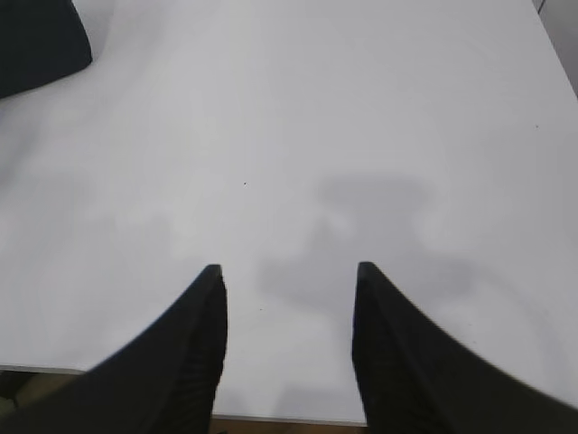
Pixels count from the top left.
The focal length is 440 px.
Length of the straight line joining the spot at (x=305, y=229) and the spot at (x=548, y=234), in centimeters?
20.6 centimeters.
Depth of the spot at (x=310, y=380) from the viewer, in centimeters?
31.5 centimeters.
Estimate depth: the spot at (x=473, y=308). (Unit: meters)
0.343 meters.
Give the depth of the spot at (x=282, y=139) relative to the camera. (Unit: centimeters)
45.1 centimeters.
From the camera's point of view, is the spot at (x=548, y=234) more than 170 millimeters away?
Yes.
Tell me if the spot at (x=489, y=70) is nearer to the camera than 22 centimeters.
No.
